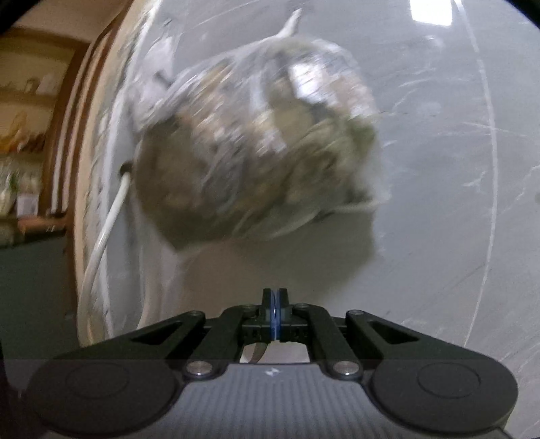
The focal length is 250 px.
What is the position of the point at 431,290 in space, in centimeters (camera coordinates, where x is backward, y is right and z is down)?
(-26.1, 18.4, 7.4)

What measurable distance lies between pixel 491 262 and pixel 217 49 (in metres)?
0.568

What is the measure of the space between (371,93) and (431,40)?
0.468ft

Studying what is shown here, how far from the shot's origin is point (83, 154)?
366 millimetres

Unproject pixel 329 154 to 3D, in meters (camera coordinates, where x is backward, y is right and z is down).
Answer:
(-0.190, 0.039, -0.057)

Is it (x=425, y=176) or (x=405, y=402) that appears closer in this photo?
(x=405, y=402)

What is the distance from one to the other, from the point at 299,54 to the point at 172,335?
9.32 inches

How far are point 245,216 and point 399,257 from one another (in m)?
0.188

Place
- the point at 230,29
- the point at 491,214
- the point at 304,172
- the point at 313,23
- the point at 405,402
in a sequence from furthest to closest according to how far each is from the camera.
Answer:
1. the point at 230,29
2. the point at 313,23
3. the point at 491,214
4. the point at 304,172
5. the point at 405,402

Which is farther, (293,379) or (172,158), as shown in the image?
(172,158)

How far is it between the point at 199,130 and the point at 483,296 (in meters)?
0.359

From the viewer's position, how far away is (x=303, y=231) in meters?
0.336

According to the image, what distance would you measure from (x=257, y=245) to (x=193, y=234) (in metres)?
0.136

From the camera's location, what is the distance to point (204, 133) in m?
0.197

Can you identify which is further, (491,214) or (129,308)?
(129,308)

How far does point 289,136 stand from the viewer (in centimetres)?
18.6

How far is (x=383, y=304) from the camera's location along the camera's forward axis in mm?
288

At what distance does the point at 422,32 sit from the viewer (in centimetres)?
24.4

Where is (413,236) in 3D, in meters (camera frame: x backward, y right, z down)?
(-0.273, 0.159, 0.009)

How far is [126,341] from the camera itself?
65 mm

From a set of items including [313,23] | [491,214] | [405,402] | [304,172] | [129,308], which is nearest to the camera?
[405,402]

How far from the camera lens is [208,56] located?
16.11 inches

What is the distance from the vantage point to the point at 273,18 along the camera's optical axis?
1.143ft
